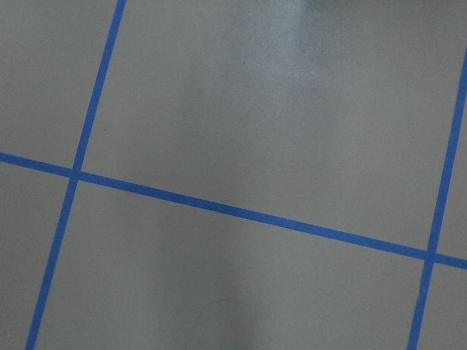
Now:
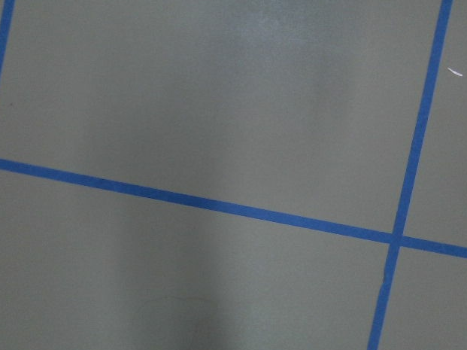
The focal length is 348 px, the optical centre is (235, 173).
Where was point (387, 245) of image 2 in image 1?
[422, 260]
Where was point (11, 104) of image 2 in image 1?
[105, 129]
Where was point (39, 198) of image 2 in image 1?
[122, 209]
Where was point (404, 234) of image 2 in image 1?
[438, 252]
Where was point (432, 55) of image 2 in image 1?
[458, 100]
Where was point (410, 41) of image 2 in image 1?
[439, 89]
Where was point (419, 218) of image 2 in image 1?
[450, 238]
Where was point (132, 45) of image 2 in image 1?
[208, 85]
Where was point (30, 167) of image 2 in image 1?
[117, 182]
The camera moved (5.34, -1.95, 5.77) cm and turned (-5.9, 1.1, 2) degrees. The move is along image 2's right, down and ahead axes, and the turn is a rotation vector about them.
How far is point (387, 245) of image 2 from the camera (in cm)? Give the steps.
Match in image 1: (422, 260)
Lens distortion: small
Without the rotation = (422, 260) rotated by (5.9, -1.1, -2) degrees = (412, 216)
Disparity in y = 216 - 245 = -29 px
Pixels from centre = 216 - 173 = 43 px
Depth = (focal length * move down - pixels from centre * move ahead) / disparity = (348 * (-1.95) - 43 * 5.77) / (-29) = (-678.6 - 248.11) / (-29) = -926.71 / (-29) = 32.0 cm
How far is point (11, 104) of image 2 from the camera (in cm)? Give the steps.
Match in image 1: (105, 129)
Lens distortion: small
Without the rotation = (105, 129) rotated by (5.9, -1.1, -2) degrees = (93, 96)
Disparity in x = 93 - 11 = 82 px
Pixels from centre = 93 - 235 = -142 px
Depth = (focal length * move right - pixels from centre * move ahead) / disparity = (348 * 5.34 - (-142) * 5.77) / 82 = (1858.32 - (-819.34)) / 82 = 2677.66 / 82 = 32.7 cm
